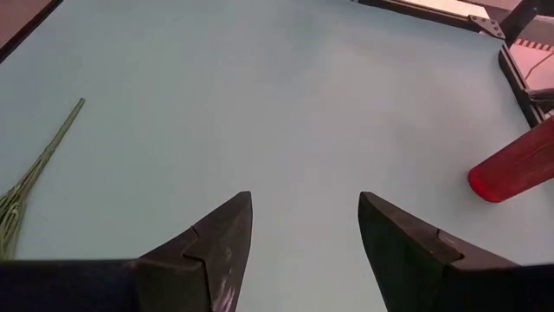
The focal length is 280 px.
Tell me how far into the scene point (x=344, y=274) sits, measured from the camera. [metres]
Answer:
Approx. 0.272 m
Tell me how far into the scene point (x=48, y=157) sits, measured from the camera. [metres]
Answer:
Approx. 0.279 m
Tell me how far into the scene point (x=536, y=289) sits, measured from the camera. [metres]
Answer:
Approx. 0.040 m
Tell me how far into the scene point (x=228, y=170) sits, measured from the camera. [metres]
Answer:
Approx. 0.309 m
Tell me how far into the scene point (x=166, y=142) sits, measured from the camera. [metres]
Answer:
Approx. 0.313 m
